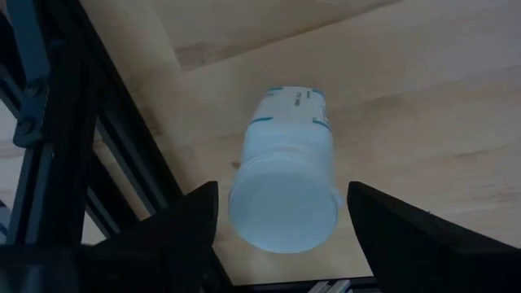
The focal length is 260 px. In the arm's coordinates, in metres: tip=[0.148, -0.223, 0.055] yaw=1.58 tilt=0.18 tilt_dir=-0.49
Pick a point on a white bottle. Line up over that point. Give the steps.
White bottle: at (285, 179)
Going straight down, the gripper lands at: (286, 194)
Error right in the picture ≈ -0.001 m
Error up in the picture ≈ 0.017 m
Picture right, in the arm's axes = (cos(yaw), sin(yaw)) = (cos(1.58), sin(1.58)) = (-0.009, 1.000)
Picture up, in the arm's axes = (-sin(yaw), cos(yaw)) = (-1.000, -0.009)
Move = error right * picture right + error up * picture up = -0.001 * (-0.009, 1.000) + 0.017 * (-1.000, -0.009) = (-0.017, -0.001) m
Goal = tip + move = (0.148, -0.223) + (-0.017, -0.001) = (0.131, -0.224) m
Distance to move = sqrt((-0.017)^2 + (-0.001)^2) = 0.017 m
Lined up to begin with (within 0.02 m)? 0.017 < 0.02, so yes
